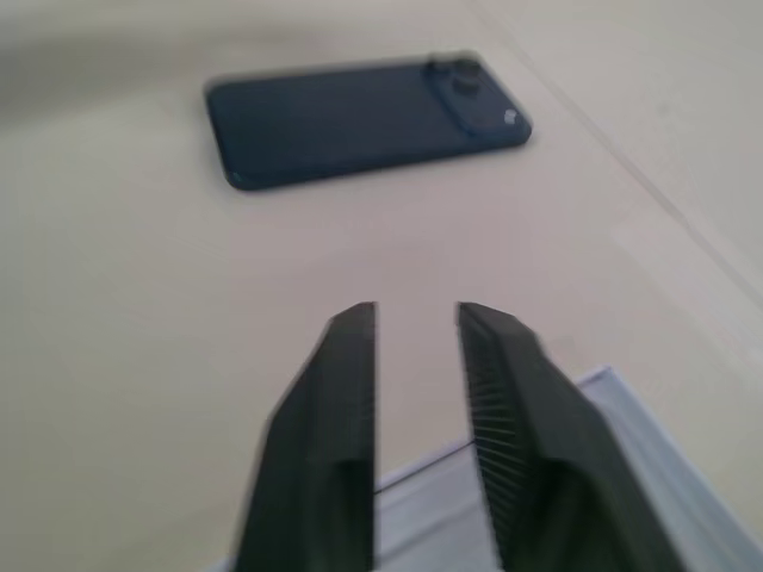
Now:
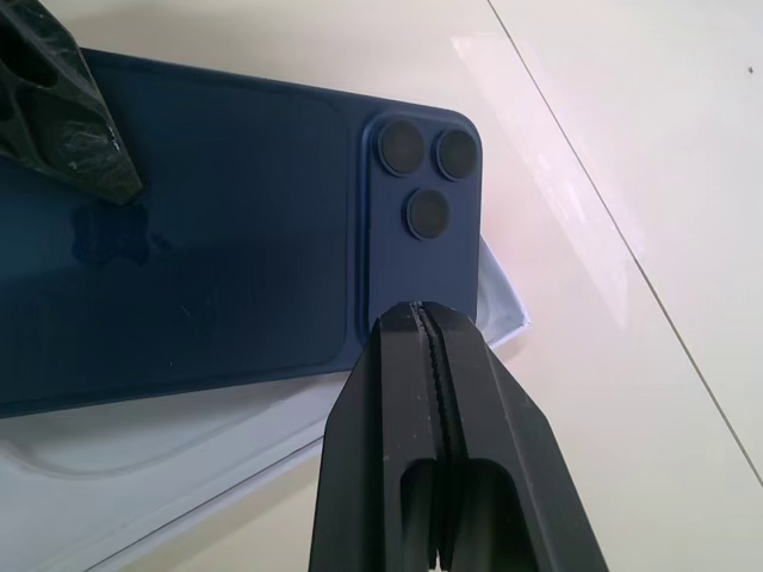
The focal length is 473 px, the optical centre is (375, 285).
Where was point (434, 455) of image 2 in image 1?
on the gripper
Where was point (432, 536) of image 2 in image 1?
on the gripper
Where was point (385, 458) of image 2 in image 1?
on the gripper
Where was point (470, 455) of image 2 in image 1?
on the gripper
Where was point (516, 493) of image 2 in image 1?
on the gripper
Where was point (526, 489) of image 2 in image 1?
on the gripper
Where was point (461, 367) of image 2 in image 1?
on the gripper
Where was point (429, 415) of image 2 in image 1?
on the gripper
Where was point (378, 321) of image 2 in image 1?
on the gripper
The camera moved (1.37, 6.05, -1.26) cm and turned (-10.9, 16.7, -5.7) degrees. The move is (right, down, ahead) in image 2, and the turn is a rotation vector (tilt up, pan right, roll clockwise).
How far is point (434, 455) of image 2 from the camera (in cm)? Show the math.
Same point in image 1: it moves with the camera, so can't triangulate
Depth: about 5.7 cm
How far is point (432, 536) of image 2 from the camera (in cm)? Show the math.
Same point in image 1: it moves with the camera, so can't triangulate
Depth: about 6.0 cm
